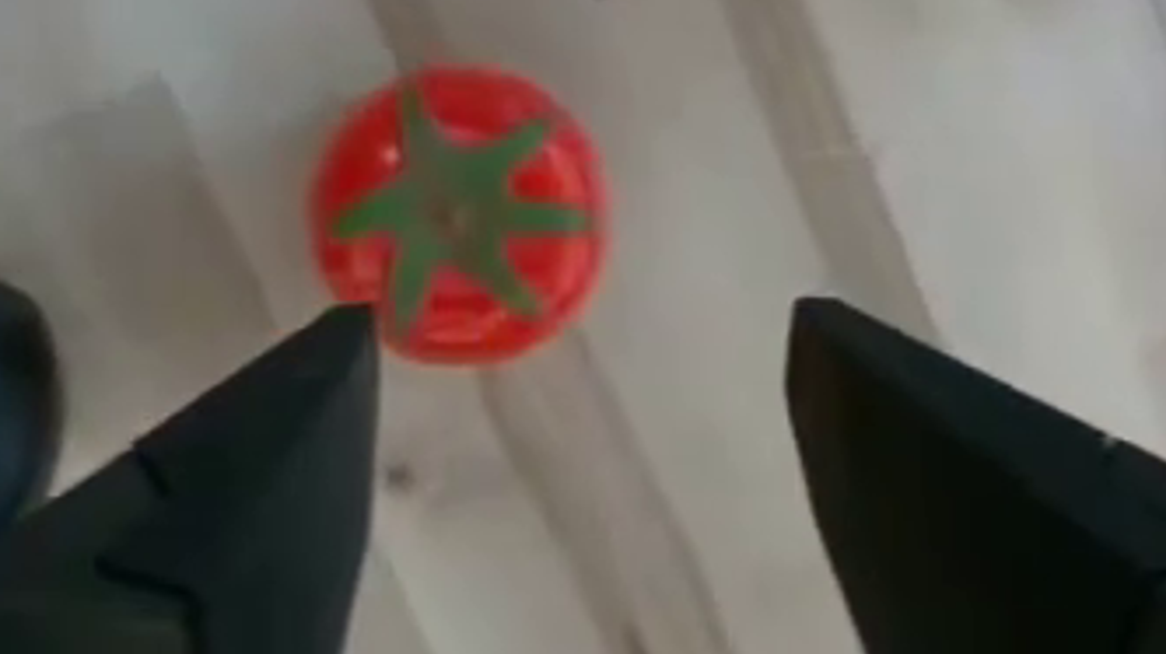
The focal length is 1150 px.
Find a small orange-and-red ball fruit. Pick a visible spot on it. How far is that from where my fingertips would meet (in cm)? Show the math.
Where the fingertips would meet: at (614, 364), depth ≈ 10.9 cm
Small orange-and-red ball fruit: at (456, 208), depth ≈ 18.9 cm
Ahead = object depth - fingertip depth = 18.9 - 10.9 = 8.0 cm
Right of the fingertips ≈ -1.8 cm
Down from the fingertips ≈ -1.2 cm
Straight-line distance = √(ahead² + right² + down²) = √(8.0² + (-1.8)² + (-1.2)²) = 8.3 cm
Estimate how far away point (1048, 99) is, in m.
0.26
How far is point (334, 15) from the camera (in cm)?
23.1
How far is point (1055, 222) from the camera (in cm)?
26.0
